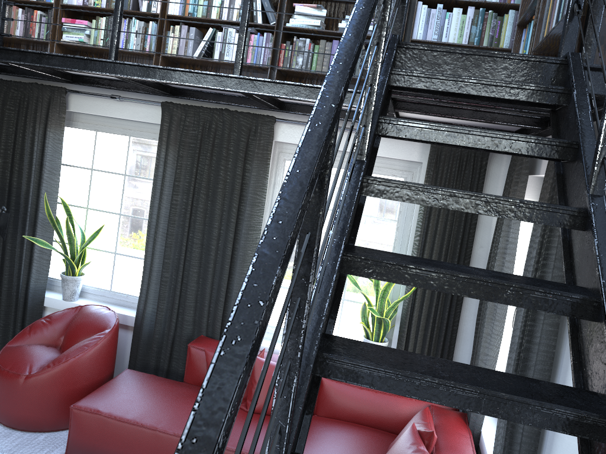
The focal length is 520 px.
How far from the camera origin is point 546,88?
159cm

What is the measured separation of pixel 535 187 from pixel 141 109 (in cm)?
303

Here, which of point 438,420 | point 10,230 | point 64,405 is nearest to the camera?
point 438,420

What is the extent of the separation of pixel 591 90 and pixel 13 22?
14.1 ft

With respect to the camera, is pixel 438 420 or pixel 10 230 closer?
pixel 438 420

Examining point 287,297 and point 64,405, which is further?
point 64,405

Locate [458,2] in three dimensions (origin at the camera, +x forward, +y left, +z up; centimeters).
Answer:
(350, -104, 136)

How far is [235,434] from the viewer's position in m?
3.22

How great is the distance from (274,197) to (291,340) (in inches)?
134

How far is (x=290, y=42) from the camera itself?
3733 millimetres

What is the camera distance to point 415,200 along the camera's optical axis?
1336mm

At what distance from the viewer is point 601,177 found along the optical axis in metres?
1.22

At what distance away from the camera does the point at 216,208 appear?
159 inches

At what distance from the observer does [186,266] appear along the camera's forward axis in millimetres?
4175

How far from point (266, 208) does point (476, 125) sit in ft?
5.62

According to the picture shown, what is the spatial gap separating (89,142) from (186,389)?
2.28 m

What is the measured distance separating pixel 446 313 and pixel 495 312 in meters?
0.55

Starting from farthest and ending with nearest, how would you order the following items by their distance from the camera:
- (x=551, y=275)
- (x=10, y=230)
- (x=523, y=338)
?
1. (x=10, y=230)
2. (x=523, y=338)
3. (x=551, y=275)

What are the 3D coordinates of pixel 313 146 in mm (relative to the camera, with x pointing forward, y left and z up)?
(705, -14, 80)

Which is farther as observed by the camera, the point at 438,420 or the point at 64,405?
the point at 64,405

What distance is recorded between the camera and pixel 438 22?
3506mm

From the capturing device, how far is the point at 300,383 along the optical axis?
37.0 inches

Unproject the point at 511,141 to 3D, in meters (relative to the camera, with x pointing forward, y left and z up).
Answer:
(1.45, -0.58, 0.18)
